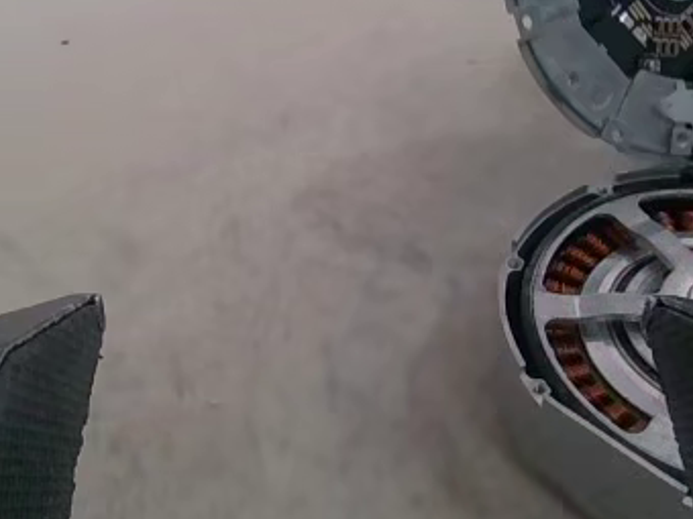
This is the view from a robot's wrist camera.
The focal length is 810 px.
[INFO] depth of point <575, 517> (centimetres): 15.2
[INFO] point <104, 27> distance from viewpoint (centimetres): 33.9
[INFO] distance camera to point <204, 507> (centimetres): 15.8
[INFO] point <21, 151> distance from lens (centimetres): 26.6
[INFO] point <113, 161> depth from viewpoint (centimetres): 25.7
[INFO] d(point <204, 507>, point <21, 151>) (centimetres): 16.0
